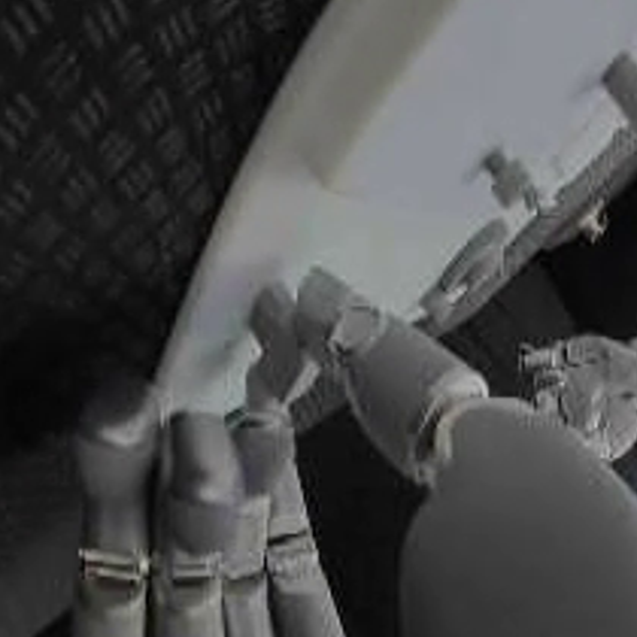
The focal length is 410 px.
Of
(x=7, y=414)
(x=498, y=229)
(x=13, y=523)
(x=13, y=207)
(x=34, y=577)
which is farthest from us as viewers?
(x=498, y=229)

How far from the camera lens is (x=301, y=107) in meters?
0.075

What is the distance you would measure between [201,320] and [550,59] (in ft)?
0.358

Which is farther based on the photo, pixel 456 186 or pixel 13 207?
pixel 456 186

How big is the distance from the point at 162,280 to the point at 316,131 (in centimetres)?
4.3

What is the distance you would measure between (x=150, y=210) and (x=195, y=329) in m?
0.039

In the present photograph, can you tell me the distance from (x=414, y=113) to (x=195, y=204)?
0.045m

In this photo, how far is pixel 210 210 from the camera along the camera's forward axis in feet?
0.290

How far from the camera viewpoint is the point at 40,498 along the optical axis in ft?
0.342

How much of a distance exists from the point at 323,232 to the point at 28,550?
133 millimetres

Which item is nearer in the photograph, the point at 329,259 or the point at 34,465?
the point at 34,465

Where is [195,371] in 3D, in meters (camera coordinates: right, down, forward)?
(-0.039, 0.012, 0.128)

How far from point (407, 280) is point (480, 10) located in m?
0.174

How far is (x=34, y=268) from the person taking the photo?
61mm

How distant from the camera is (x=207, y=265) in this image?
96 mm

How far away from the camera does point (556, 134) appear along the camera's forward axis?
16.2 cm

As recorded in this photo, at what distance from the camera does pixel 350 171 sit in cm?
7.9

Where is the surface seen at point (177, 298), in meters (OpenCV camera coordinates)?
(-0.035, -0.005, 0.100)

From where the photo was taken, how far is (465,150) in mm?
109

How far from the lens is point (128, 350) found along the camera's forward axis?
0.098m

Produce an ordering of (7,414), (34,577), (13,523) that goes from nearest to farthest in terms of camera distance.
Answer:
(7,414), (13,523), (34,577)

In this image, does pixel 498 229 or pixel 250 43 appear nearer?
pixel 250 43

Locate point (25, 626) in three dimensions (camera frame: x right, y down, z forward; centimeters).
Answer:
(-15.5, 11.2, 15.2)
